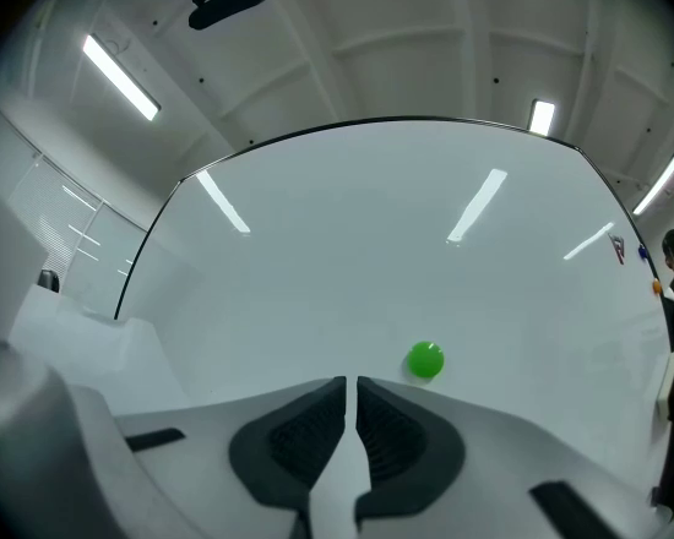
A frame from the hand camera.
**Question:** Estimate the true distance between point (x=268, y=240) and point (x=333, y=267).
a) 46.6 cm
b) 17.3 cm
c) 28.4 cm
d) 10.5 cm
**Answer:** d

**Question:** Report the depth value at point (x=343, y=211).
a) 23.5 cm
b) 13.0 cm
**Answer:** a

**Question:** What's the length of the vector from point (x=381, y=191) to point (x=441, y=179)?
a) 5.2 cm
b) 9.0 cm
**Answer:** b

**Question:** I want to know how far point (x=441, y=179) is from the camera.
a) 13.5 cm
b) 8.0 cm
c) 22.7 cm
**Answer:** c

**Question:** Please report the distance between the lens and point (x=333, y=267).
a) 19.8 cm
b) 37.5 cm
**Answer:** a

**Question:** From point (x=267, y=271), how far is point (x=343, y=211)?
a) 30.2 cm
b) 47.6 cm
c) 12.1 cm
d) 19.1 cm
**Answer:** c

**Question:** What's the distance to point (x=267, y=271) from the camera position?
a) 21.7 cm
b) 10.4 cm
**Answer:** a

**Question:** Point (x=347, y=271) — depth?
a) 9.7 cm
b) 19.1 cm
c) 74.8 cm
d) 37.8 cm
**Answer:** b

